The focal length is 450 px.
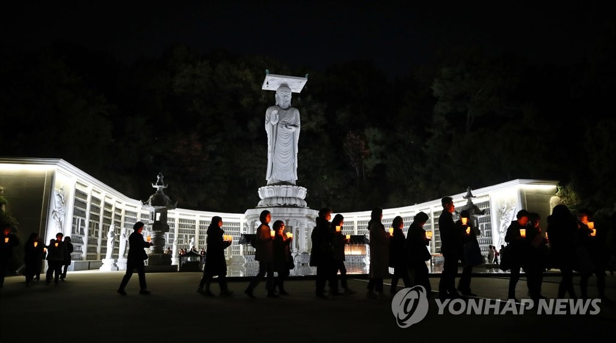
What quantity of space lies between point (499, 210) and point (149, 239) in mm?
12635

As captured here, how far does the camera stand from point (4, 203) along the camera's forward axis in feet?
41.1

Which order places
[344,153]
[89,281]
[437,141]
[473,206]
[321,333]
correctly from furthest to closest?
1. [344,153]
2. [437,141]
3. [473,206]
4. [89,281]
5. [321,333]

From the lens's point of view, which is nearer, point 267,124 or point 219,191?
point 267,124

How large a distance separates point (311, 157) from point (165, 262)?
12.5 meters

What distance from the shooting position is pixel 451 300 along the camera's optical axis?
5.21 m

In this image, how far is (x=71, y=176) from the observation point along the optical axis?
14578 millimetres

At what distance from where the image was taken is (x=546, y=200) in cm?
1527

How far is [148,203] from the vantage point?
16.5m

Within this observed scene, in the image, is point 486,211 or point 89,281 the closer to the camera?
point 89,281

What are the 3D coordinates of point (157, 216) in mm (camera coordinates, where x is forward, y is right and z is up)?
(16531, -5546, -1678)

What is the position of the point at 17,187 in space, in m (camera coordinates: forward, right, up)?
(13.09, -8.51, -0.47)

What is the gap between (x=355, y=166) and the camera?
2750 centimetres

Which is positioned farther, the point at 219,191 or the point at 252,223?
the point at 219,191

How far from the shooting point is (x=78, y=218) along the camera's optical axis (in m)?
15.4

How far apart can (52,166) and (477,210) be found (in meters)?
13.0

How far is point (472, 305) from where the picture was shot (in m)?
4.83

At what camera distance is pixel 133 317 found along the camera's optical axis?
440 centimetres

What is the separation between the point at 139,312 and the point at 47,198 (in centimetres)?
1021

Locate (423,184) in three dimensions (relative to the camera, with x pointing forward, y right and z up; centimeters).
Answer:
(2330, 600, -67)

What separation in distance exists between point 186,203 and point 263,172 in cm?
469

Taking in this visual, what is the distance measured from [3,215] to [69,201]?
8.09ft

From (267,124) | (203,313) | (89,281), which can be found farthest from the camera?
(267,124)
